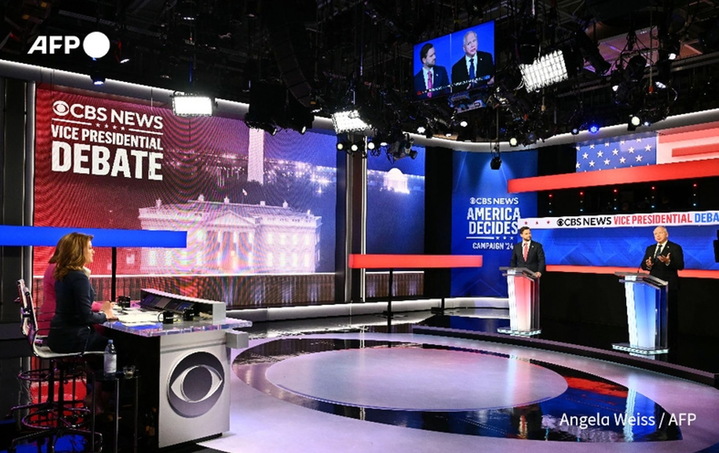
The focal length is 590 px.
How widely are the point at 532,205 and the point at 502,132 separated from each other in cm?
173

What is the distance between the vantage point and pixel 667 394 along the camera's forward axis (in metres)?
5.12

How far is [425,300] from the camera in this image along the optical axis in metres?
12.1

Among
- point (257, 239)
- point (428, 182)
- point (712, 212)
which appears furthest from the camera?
point (428, 182)

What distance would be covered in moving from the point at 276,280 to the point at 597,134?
6.45m

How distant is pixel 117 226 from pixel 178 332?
600cm

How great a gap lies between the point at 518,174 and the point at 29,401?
33.1 ft

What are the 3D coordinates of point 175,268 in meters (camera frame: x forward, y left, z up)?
(9.41, 2.95, -0.68)

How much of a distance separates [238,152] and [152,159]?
151cm

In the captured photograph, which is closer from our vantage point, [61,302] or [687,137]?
[61,302]

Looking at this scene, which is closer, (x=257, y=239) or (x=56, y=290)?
(x=56, y=290)

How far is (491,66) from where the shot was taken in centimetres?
601

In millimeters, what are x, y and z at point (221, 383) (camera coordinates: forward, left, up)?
(3782, 892, -1012)

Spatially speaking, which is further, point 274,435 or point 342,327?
point 342,327

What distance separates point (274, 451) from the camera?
11.5 ft

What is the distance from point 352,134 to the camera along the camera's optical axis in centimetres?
971

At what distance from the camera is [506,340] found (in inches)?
302

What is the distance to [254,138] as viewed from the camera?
1038cm

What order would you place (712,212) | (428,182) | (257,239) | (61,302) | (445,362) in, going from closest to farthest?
(61,302) → (445,362) → (712,212) → (257,239) → (428,182)

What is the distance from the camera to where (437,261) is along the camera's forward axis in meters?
10.4

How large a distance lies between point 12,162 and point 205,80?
277 cm

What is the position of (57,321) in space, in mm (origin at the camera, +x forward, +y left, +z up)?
(3393, 1750, -551)

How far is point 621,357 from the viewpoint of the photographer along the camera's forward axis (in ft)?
20.9
